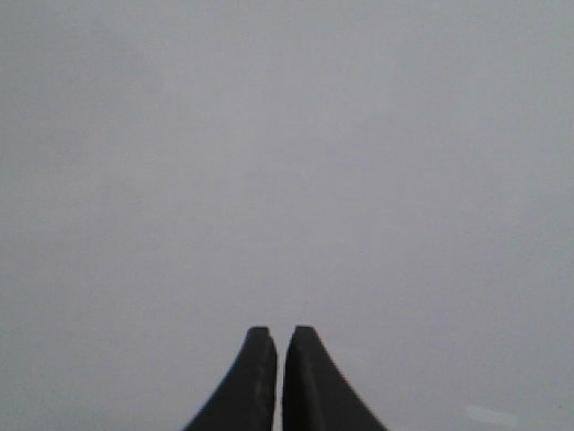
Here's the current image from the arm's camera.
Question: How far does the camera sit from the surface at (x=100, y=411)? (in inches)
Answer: It's 10.4 in away.

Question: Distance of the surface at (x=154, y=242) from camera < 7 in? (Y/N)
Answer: N

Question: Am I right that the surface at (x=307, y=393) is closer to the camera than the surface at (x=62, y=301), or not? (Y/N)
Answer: Y

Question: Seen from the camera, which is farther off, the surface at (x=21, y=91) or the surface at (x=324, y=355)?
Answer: The surface at (x=21, y=91) is the more distant one.

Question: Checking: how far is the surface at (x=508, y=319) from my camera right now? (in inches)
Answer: Depth: 11.1 in.

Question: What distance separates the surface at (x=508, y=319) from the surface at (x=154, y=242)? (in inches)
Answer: Approximately 7.3 in.

